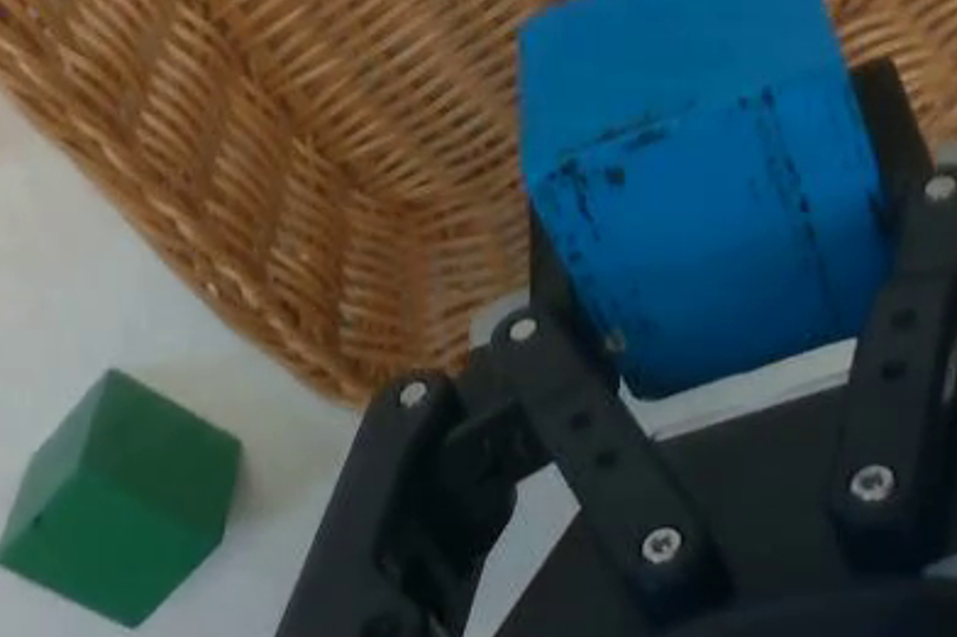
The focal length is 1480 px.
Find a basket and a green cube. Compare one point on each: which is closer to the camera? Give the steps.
Basket: pixel (355, 25), depth ≈ 38.7 cm
Green cube: pixel (123, 499), depth ≈ 43.9 cm
Depths: 38.7 < 43.9
Answer: basket
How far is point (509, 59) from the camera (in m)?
0.40
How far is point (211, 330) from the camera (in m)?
0.46
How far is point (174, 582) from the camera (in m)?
0.46
